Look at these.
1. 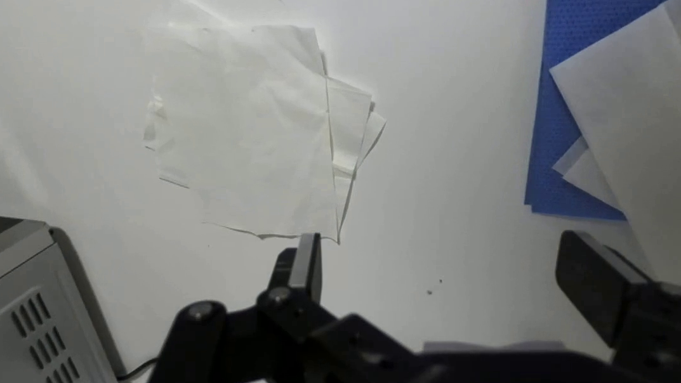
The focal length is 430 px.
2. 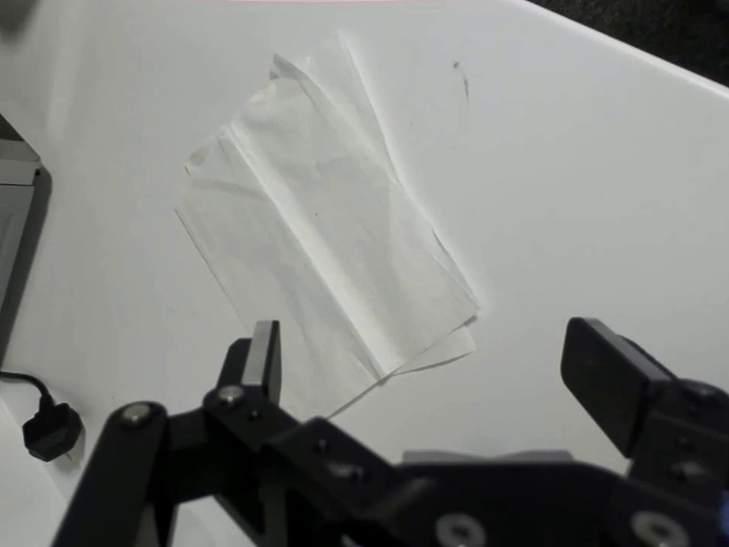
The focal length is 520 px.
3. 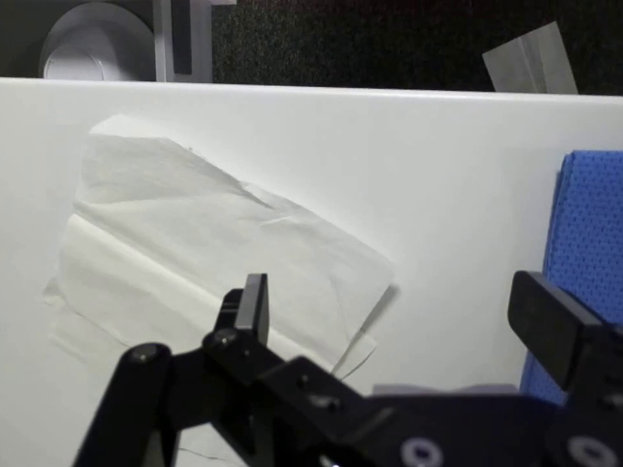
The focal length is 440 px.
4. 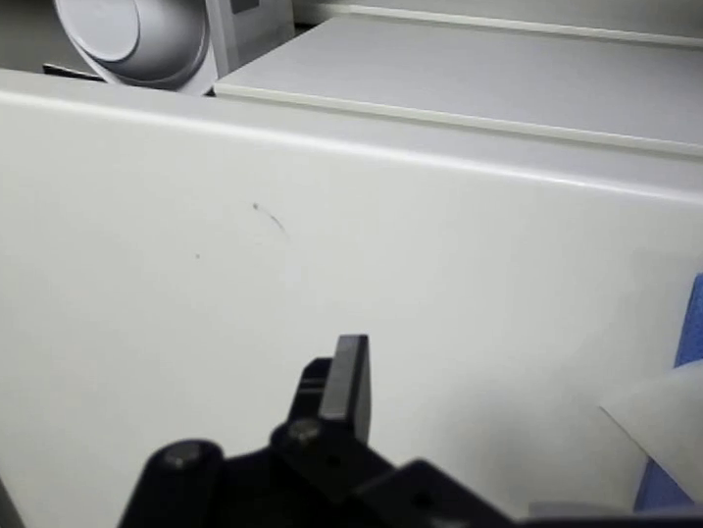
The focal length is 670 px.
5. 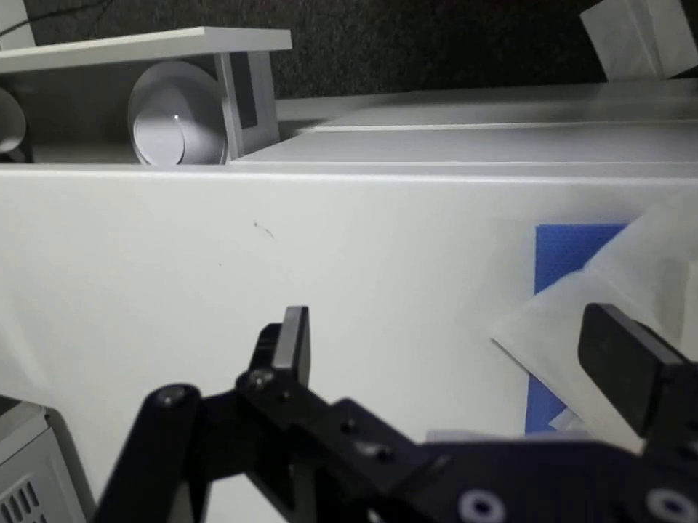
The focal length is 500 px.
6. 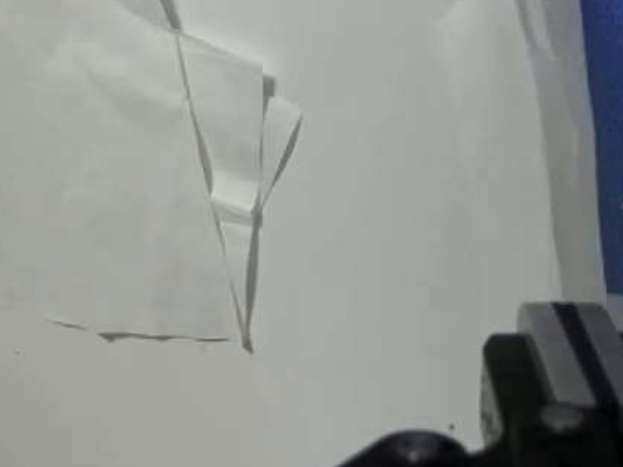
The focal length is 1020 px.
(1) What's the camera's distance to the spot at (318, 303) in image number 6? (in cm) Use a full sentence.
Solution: The depth of the spot at (318, 303) in image number 6 is 45.7 cm.
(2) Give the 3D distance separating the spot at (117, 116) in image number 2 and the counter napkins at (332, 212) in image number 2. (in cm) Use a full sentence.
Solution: Between the spot at (117, 116) in image number 2 and the counter napkins at (332, 212) in image number 2, the distance is 23.1 cm.
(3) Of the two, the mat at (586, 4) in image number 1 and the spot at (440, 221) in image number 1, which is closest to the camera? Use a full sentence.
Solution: Measured from the camera, the closer of the mat at (586, 4) in image number 1 and the spot at (440, 221) in image number 1 is the mat at (586, 4) in image number 1.
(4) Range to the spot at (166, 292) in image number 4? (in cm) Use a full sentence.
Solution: In camera coordinates, the spot at (166, 292) in image number 4 has a depth of 39.7 cm.
